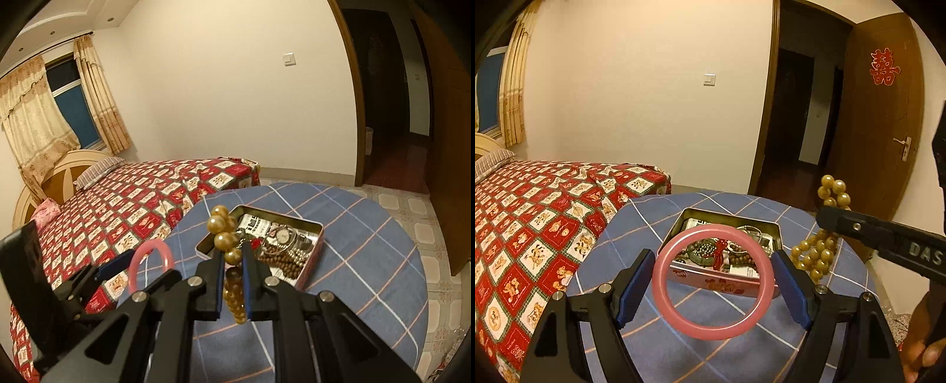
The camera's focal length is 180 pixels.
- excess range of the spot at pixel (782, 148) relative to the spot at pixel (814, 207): 106.1 cm
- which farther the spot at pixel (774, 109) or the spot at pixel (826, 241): the spot at pixel (774, 109)
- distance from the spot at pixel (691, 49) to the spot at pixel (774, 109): 193.1 cm
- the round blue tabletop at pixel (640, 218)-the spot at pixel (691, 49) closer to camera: the round blue tabletop at pixel (640, 218)
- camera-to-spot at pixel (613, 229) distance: 33.2 cm
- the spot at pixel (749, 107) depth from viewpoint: 123.7 cm
